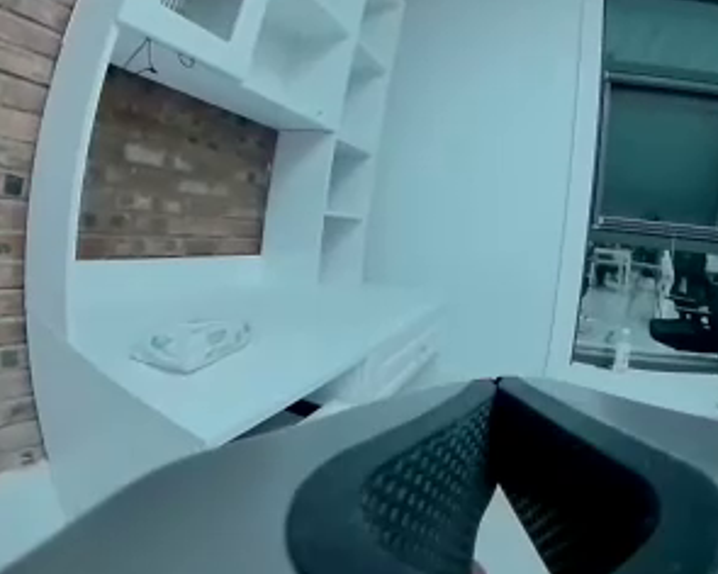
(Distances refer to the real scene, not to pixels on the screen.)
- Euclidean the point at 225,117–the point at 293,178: 10.9 inches.
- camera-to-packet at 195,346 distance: 22.0 inches.
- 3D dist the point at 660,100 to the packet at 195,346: 83.0 inches.
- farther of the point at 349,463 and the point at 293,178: The point at 293,178.
